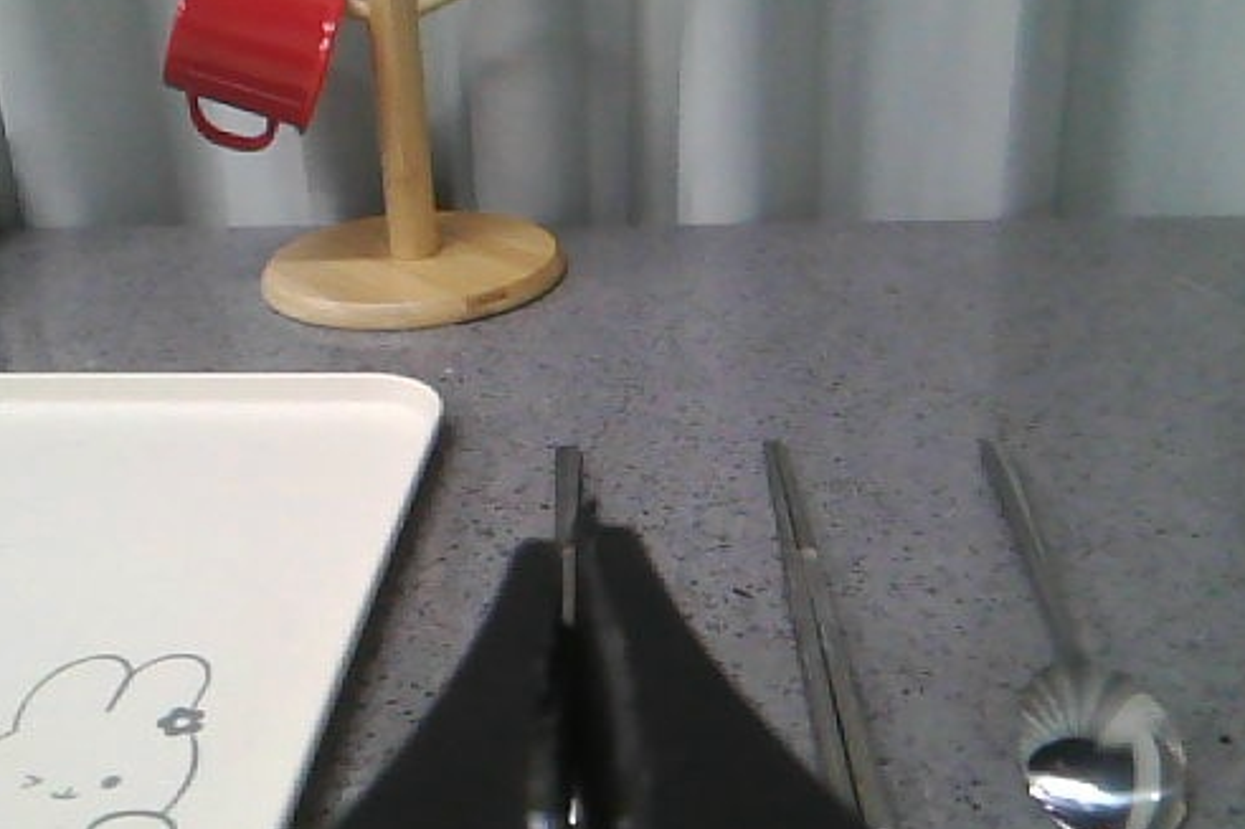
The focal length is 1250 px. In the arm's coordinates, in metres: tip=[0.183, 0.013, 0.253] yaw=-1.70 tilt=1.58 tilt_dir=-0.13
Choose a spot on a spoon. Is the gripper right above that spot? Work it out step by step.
Spoon: at (1101, 746)
Where the gripper would land: below the image
Error right in the image ≈ 0.115 m
Error up in the image ≈ 0.144 m
Image right, in the arm's axes = (cos(yaw), sin(yaw)) = (cos(-1.70), sin(-1.70)) = (-0.129, -0.992)
Image up, in the arm's axes = (-sin(yaw), cos(yaw)) = (0.992, -0.129)
Move = error right * image right + error up * image up = 0.115 * (-0.129, -0.992) + 0.144 * (0.992, -0.129) = (0.128, -0.133) m
Goal = tip + move = (0.183, 0.013) + (0.128, -0.133) = (0.311, -0.120) m
Length of the move = sqrt(0.128^2 + (-0.133)^2) = 0.185 m
Lined up (within 0.02 m)? 0.185 >= 0.02, so no
